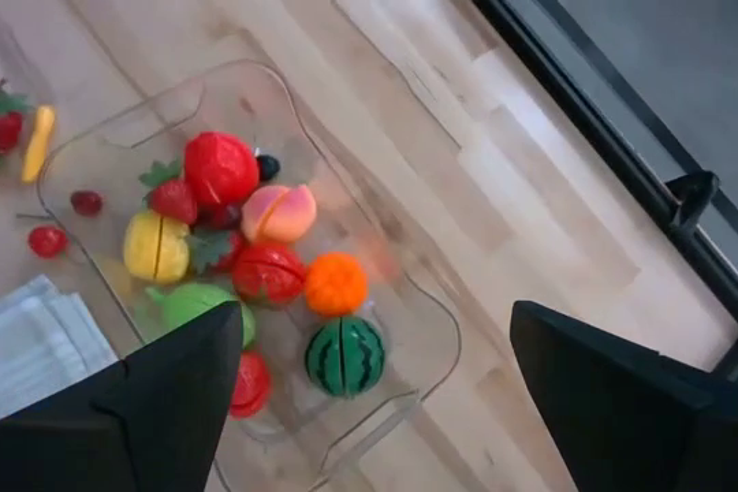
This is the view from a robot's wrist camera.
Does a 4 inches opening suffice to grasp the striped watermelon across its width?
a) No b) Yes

b)

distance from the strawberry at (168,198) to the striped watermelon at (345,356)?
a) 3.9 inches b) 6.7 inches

b)

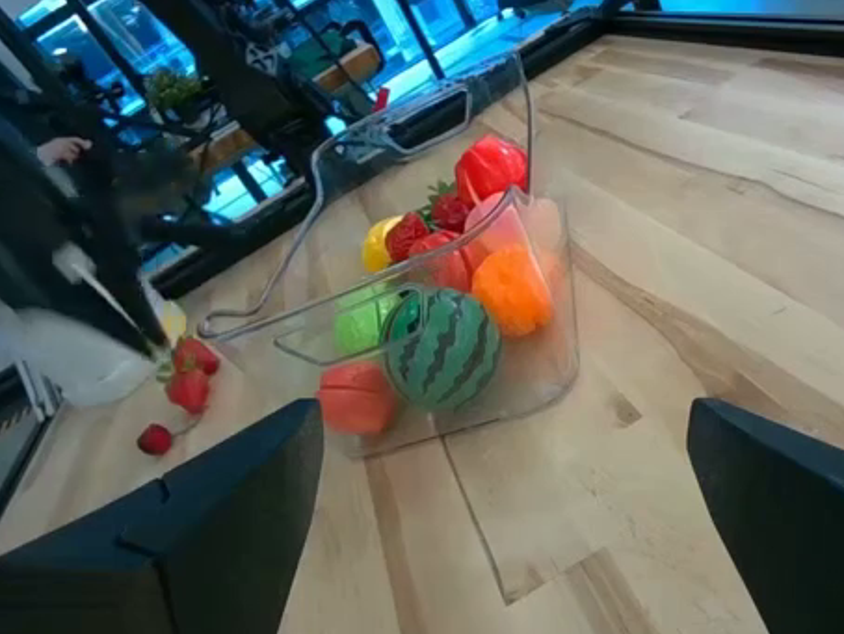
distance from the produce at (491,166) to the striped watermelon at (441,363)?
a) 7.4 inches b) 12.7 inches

a)

